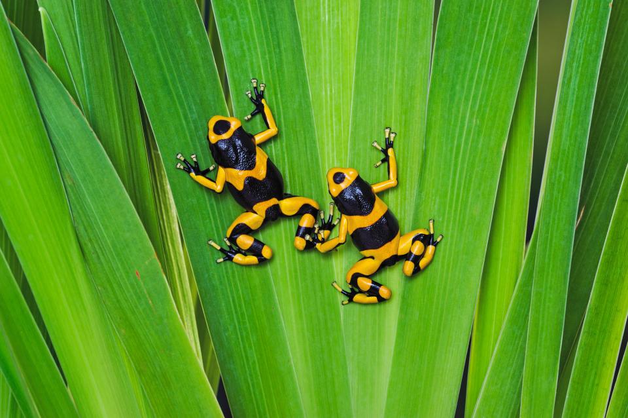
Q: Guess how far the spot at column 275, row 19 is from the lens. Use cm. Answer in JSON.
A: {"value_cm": 16.3}
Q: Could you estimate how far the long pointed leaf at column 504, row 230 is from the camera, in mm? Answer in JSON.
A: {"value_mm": 181}
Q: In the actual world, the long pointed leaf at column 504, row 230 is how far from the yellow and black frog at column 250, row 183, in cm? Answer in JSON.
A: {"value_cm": 8.2}
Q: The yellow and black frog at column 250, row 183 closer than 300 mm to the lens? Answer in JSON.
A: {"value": true}
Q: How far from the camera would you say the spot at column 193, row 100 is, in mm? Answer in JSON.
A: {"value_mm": 167}
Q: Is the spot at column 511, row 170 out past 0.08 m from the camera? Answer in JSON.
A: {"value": true}
